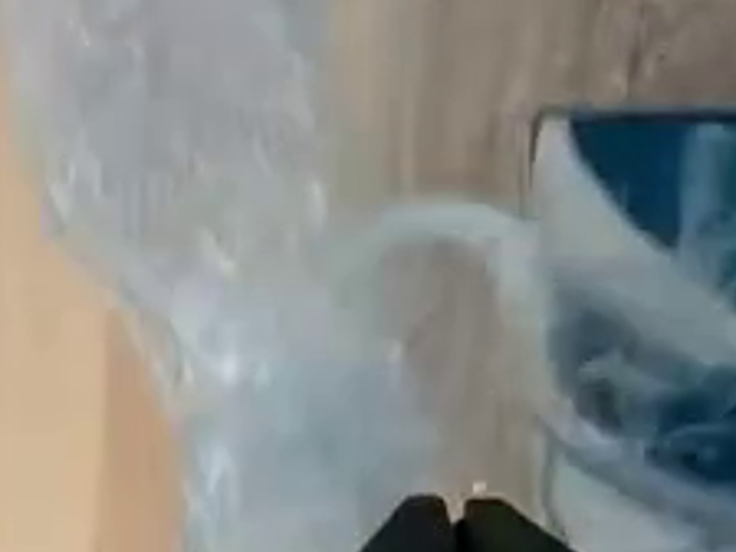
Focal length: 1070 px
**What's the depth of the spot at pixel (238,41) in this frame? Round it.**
Roughly 19cm.

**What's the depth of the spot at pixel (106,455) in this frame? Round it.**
Roughly 21cm.

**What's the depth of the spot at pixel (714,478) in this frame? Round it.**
Roughly 12cm.

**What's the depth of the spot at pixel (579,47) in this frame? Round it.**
Roughly 18cm.

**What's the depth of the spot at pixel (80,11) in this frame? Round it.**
Roughly 20cm.

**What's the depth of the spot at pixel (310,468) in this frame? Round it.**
Roughly 19cm.

